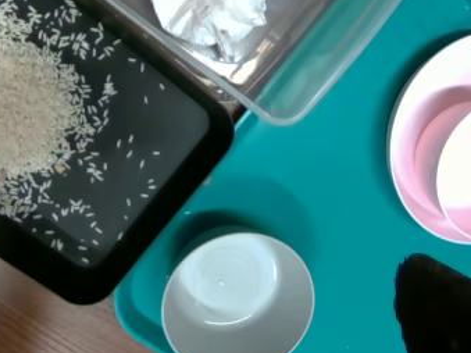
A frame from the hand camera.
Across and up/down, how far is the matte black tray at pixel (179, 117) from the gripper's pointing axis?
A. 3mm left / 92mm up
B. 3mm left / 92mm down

B

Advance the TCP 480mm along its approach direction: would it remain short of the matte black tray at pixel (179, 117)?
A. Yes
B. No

B

